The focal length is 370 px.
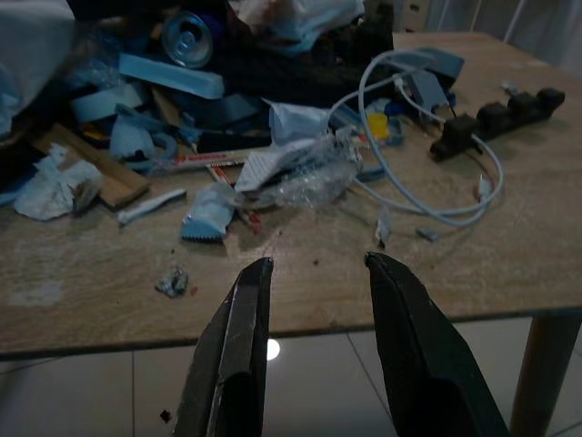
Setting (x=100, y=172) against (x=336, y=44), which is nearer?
(x=100, y=172)

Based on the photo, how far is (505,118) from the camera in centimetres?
39.3

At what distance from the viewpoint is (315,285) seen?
0.249 metres

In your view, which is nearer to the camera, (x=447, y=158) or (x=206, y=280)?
(x=206, y=280)

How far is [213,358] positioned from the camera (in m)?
0.071

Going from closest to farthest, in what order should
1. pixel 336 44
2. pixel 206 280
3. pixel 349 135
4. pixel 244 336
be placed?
pixel 244 336 → pixel 206 280 → pixel 349 135 → pixel 336 44

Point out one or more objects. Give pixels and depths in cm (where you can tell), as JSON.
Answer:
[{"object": "looped white cable", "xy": [427, 197]}, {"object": "crumpled clear plastic wrapper", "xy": [305, 177]}, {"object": "small pale-blue sachet", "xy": [205, 224], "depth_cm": 27.9}, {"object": "dented metal can", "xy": [186, 35]}]

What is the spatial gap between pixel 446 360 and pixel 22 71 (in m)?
0.381

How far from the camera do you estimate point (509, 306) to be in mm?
237

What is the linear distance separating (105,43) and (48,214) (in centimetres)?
20.0

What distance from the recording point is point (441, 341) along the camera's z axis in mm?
72

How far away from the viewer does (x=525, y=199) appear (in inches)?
12.59

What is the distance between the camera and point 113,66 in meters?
0.392

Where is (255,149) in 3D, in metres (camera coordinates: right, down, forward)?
(-0.034, -0.066, 0.369)

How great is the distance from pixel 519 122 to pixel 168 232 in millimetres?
393

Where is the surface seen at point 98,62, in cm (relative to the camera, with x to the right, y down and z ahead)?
(-20.0, -16.1, 38.6)

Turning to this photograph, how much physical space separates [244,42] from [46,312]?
0.328m

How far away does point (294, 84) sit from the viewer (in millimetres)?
410
